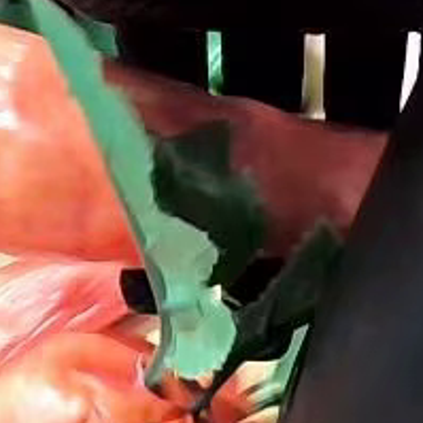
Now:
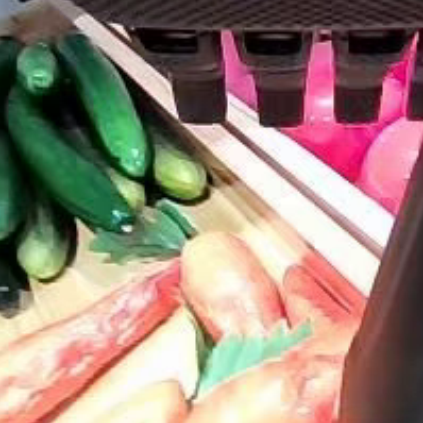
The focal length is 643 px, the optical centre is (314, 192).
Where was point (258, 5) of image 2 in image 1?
on the gripper
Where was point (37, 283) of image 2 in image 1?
hidden
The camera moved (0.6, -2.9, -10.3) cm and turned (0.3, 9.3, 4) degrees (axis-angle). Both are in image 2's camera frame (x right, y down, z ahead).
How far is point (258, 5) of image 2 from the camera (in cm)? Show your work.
Match in image 1: it moves with the camera, so can't triangulate
Depth by eye ≈ 8.0 cm
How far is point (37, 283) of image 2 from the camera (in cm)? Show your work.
Match in image 1: hidden, so can't triangulate
Depth by eye ≈ 41.5 cm
